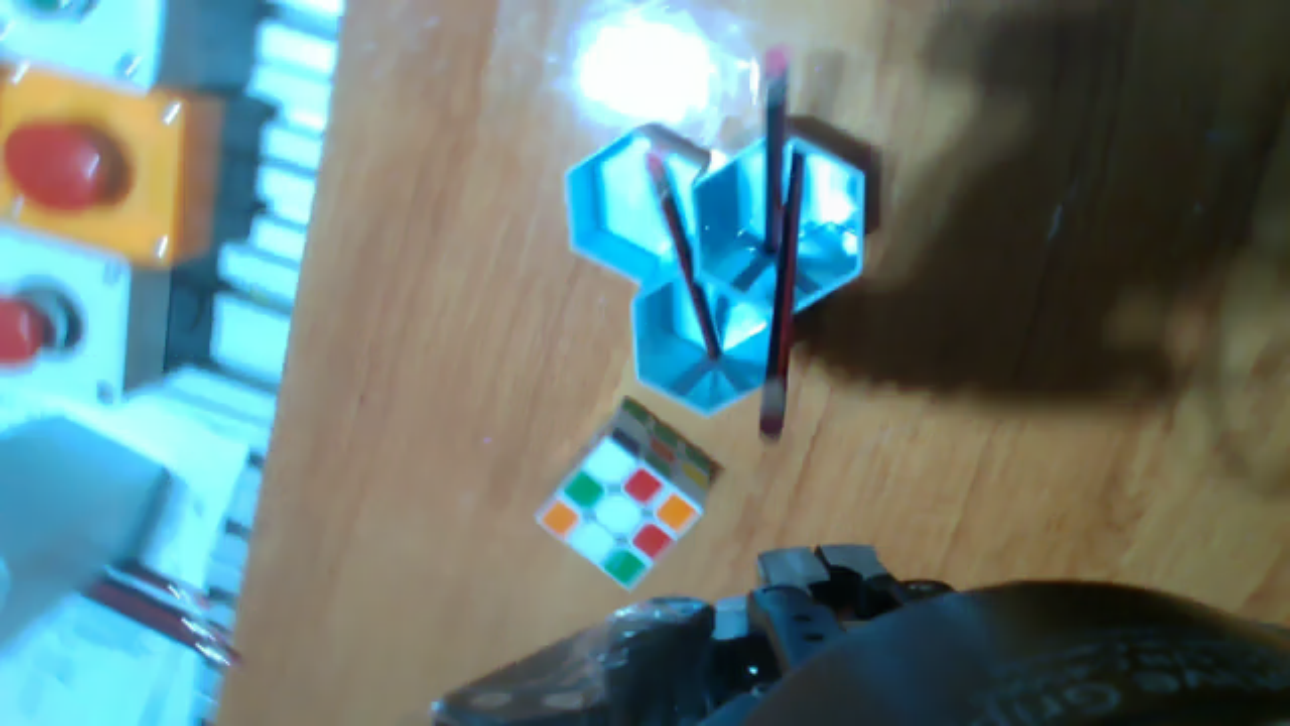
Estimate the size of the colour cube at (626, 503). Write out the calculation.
Real span ~ 7.3 cm
Endpoints: (585, 558), (679, 436)
Apparent span = sqrt((679 - 585)**2 + (558 - 436)**2) = 154 px
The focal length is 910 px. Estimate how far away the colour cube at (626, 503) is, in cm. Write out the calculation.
Distance from the camera = focal length * real span / apparent span = 910 * 7.3 / 154 = 43.1 cm
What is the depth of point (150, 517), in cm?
50.0
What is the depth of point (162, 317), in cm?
42.0
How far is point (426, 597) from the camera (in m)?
0.497
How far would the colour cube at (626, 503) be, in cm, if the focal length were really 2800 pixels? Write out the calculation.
Distance from the camera = focal length * real span / apparent span = 2800 * 7.3 / 154 = 132.7 cm
